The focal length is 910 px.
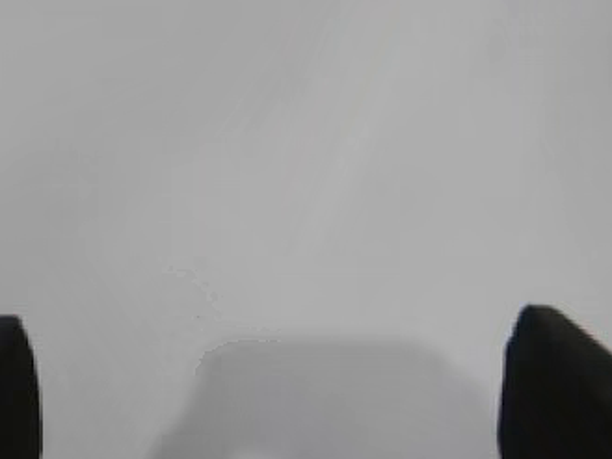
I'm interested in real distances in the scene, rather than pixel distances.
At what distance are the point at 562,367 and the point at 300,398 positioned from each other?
0.18 meters

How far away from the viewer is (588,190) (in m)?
0.31

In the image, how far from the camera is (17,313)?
0.29 m

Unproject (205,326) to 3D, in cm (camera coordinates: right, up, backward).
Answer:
(-3.1, -3.0, -28.6)

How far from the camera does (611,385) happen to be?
3.88 inches

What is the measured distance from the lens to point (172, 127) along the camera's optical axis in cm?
31.9

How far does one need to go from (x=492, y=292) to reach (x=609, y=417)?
203 mm

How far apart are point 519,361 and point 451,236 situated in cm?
18.9

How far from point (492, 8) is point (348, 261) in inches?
4.73

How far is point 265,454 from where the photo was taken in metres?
0.27

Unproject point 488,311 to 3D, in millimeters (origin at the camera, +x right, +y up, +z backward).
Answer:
(57, -26, -290)

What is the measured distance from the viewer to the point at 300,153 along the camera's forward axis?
315mm

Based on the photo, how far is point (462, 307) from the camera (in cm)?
29.1

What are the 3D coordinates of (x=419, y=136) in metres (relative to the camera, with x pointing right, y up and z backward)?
(0.040, 0.033, -0.319)

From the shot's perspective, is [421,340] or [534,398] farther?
[421,340]

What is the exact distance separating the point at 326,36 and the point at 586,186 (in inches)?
4.26

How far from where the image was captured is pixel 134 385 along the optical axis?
0.28 m

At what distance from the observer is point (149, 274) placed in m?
0.29

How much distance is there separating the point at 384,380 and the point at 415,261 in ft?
0.14

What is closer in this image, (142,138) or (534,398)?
(534,398)
